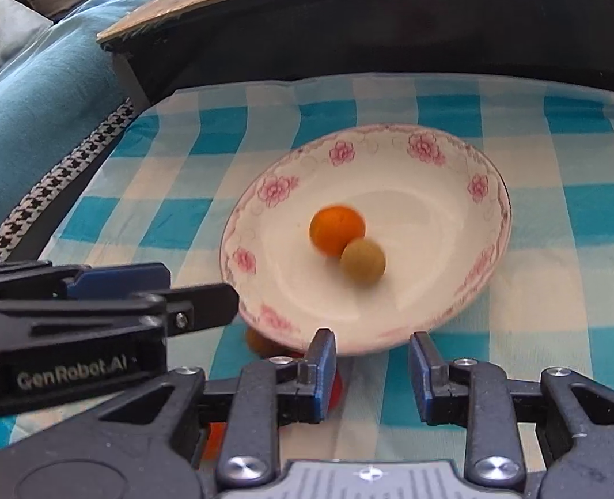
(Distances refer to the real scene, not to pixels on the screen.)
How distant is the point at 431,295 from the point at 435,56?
0.206 metres

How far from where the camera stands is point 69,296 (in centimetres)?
17.4

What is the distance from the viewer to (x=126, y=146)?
449 mm

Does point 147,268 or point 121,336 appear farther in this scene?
point 147,268

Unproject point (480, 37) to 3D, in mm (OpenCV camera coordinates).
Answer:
(132, -168, 289)

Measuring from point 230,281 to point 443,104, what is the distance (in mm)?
232

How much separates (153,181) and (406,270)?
0.896ft

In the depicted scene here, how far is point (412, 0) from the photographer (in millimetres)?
283

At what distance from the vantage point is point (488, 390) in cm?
7.9

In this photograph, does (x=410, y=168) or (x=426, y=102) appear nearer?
(x=410, y=168)

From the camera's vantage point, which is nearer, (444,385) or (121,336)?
(444,385)

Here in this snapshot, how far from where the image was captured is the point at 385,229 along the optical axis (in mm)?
277

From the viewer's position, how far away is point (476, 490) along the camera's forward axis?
0.050 m

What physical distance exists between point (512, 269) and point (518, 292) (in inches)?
0.64

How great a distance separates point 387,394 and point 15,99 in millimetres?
460

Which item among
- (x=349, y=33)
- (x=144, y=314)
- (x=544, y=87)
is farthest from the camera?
(x=349, y=33)

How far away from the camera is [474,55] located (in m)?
0.304

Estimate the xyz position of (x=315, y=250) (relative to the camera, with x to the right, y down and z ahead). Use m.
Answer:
(0.006, 0.001, 0.287)

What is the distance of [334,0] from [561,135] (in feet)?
0.694

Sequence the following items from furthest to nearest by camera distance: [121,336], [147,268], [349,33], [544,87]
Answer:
[349,33], [544,87], [147,268], [121,336]

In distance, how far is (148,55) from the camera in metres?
0.400

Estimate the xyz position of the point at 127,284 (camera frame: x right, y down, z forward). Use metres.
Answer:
(-0.089, 0.017, 0.198)

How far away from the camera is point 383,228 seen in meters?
0.279
